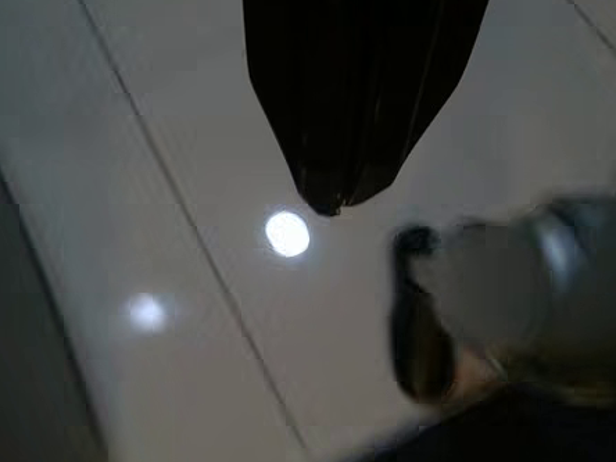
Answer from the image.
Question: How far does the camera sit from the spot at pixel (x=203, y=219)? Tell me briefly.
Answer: Around 633 millimeters.

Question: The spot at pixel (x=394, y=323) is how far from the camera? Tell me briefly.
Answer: It's roughly 597 millimeters from the lens.

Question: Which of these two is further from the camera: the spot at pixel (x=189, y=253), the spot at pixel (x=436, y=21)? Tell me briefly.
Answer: The spot at pixel (x=189, y=253) is farther.

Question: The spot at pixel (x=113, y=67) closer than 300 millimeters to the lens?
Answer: no

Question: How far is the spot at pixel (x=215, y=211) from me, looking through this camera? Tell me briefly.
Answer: That's 635 millimeters.

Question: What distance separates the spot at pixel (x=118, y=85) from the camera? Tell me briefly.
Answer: Estimated at 698 millimeters.

